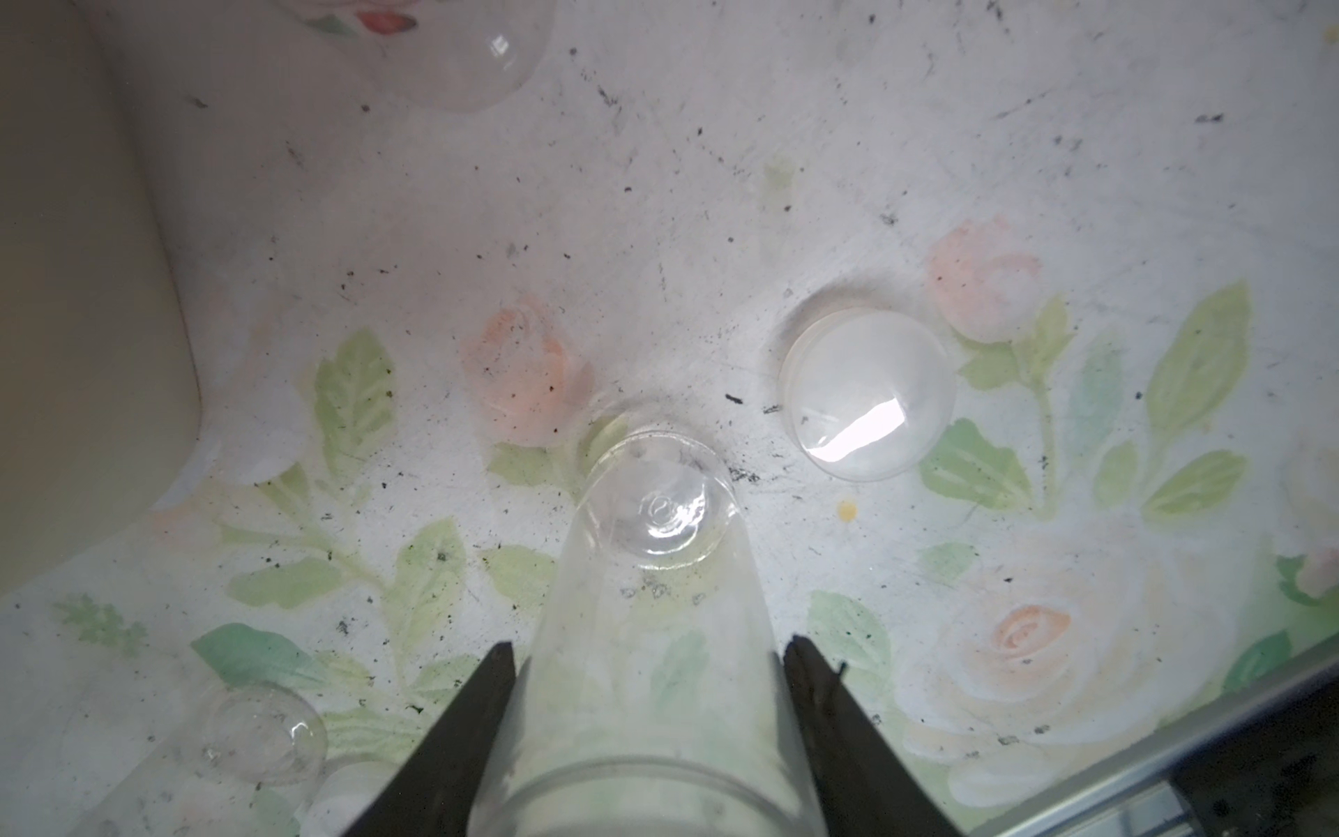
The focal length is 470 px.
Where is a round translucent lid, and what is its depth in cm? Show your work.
Position in the image: (867, 373)
Opposite edges: (781, 394), (954, 394)
Size in pixels = 954 − 781 = 173 px
True size ≈ 6.3 cm
Depth = focal length × true size / size in pixels = 470 × 6.3 / 173 = 17.1 cm
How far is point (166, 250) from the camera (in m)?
0.156
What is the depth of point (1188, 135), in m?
0.151
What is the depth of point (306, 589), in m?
0.186
